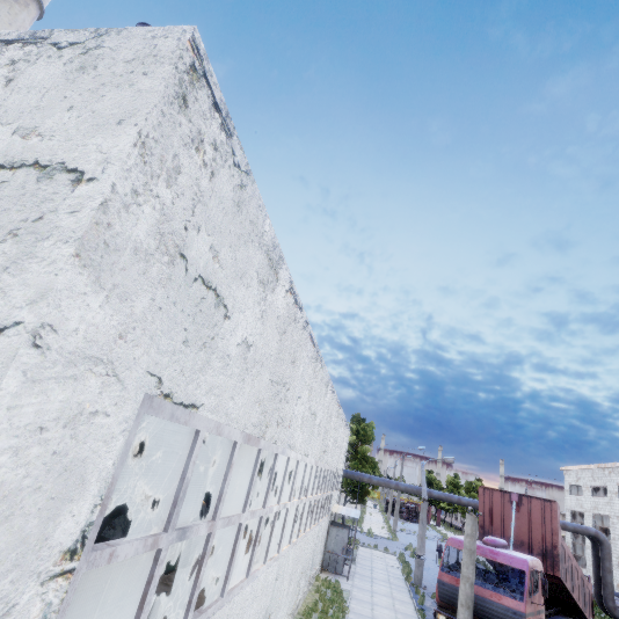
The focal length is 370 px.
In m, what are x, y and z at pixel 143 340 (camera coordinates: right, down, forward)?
(-1.33, 0.25, 2.97)

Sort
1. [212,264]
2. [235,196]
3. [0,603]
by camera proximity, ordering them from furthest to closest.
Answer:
1. [235,196]
2. [212,264]
3. [0,603]

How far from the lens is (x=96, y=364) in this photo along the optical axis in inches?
99.6

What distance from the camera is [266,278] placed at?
548 cm

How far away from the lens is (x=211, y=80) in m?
3.41

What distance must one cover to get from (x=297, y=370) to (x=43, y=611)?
19.8 feet

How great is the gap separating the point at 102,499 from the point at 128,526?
1391 cm

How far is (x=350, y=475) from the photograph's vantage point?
1025 inches

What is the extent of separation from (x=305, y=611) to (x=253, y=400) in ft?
40.2

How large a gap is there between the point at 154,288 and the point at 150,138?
43.9 inches

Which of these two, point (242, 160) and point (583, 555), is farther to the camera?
point (583, 555)

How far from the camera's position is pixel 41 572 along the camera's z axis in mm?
2311

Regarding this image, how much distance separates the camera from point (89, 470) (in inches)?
102

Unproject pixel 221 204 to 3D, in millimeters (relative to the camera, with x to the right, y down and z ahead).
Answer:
(-917, -1093, 3905)

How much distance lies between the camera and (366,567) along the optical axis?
23.2m

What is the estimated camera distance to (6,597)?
82.8 inches

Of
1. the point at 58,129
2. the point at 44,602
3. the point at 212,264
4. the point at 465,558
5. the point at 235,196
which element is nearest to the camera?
the point at 44,602

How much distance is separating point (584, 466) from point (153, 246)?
49.0 m

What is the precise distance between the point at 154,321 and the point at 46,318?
98 centimetres

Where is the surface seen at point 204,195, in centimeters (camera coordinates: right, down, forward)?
(-100, -108, 356)

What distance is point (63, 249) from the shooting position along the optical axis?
225 cm

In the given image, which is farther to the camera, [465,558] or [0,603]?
[465,558]

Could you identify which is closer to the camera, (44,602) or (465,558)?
(44,602)
